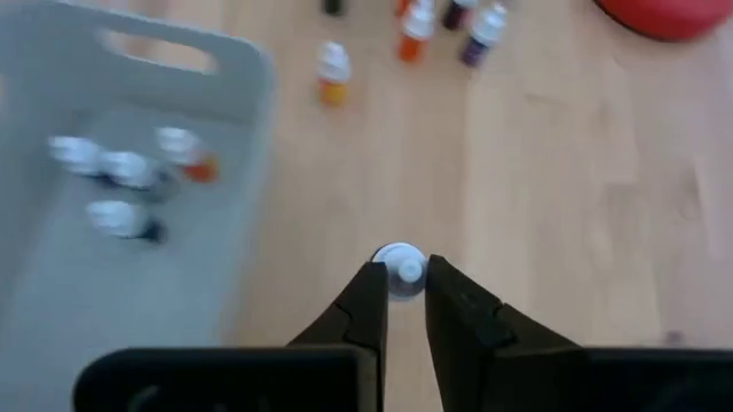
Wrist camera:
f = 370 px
Of the small vial seen at (x=335, y=70) and the white nozzle cap seen at (x=118, y=218), the one farther from the camera is the small vial.
The small vial seen at (x=335, y=70) is approximately 0.020 metres in width.
Lengthwise, the small vial seen at (x=335, y=70) comes in at around 0.042 metres.
